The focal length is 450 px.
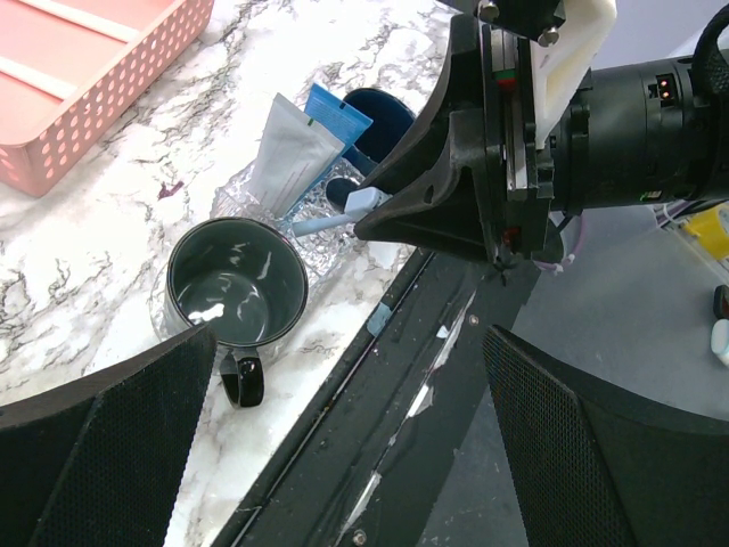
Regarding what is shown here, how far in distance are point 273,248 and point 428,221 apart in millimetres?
136

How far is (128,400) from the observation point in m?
0.10

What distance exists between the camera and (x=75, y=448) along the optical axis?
0.08 m

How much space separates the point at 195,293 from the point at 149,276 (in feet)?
0.13

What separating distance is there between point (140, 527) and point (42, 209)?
1.058 feet

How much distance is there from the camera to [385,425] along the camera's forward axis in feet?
1.29

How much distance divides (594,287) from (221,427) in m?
0.50

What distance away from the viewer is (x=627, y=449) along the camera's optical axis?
6.7cm

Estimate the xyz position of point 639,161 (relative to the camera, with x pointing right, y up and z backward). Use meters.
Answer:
(0.102, 0.044, -0.166)

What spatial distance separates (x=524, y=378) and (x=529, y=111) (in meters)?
0.09

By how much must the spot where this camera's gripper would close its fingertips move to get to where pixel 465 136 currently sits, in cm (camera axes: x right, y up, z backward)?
(4.1, 6.9, -0.8)

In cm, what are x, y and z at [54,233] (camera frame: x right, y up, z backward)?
(-23.6, 3.5, -33.2)

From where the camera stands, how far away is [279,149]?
0.29 m

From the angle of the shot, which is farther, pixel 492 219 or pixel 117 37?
pixel 117 37

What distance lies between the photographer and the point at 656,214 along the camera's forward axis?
0.75m

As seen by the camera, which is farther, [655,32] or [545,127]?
[655,32]

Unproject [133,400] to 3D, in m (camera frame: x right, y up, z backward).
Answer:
(-0.053, -0.027, -0.099)

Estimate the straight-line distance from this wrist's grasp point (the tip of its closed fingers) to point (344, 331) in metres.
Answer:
0.27

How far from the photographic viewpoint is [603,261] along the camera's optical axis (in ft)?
2.08

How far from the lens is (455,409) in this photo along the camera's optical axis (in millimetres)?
432

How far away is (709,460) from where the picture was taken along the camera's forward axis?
51mm

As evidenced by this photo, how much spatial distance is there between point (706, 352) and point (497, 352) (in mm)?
715

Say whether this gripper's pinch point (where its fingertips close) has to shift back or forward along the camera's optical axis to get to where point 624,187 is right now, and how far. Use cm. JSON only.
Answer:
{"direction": "forward", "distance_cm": 2.5}

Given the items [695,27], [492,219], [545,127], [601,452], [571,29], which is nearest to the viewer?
[601,452]

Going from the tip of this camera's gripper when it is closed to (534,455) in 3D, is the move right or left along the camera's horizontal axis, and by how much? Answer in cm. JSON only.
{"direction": "right", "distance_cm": 4.6}

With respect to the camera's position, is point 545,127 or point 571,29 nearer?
point 571,29

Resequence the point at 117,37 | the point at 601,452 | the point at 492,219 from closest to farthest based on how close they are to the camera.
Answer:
the point at 601,452 → the point at 492,219 → the point at 117,37
